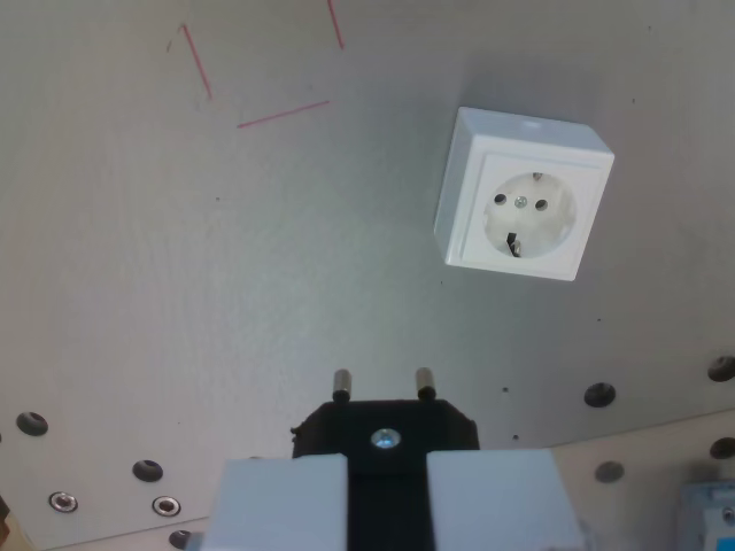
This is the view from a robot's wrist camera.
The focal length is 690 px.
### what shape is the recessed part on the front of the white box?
The recessed part is round.

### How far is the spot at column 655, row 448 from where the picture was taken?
0.428 m

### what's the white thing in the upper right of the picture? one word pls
Socket

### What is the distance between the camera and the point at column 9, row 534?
0.454 m

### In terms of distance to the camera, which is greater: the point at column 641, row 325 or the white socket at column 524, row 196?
the point at column 641, row 325

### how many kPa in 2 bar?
200 kPa

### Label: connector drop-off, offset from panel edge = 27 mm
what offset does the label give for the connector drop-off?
27 mm

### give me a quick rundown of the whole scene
A gripper with two pale fingers holds a black plug with two metal pins over a grey metal-looking surface. A white box-shaped wall socket sits on the surface, with a few red marker lines drawn nearby. There are dark round holes in the surface toward the bottom of the view.

